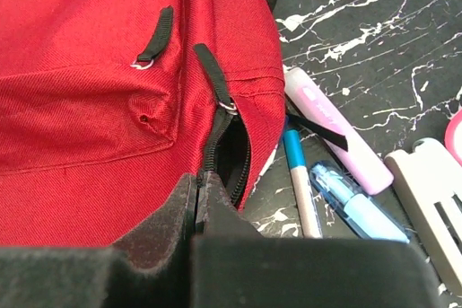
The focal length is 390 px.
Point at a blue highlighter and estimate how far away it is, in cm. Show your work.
Position in the image: (355, 207)
Opposite edges: (344, 220), (368, 196)
Apparent size = sqrt((368 - 344)^2 + (220 - 196)^2) = 34 px
Physical size: about 2.5 cm
Distance from the camera = focal length * physical size / apparent size = 390 * 2.5 / 34 = 28.7 cm
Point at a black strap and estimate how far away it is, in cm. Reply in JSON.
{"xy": [329, 136], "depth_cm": 29.3}
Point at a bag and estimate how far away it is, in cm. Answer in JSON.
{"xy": [62, 71], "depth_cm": 21.6}
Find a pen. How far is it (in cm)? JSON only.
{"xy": [292, 143], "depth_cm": 31.0}
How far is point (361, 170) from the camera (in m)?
0.287
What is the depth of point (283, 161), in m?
0.311
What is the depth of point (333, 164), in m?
0.305
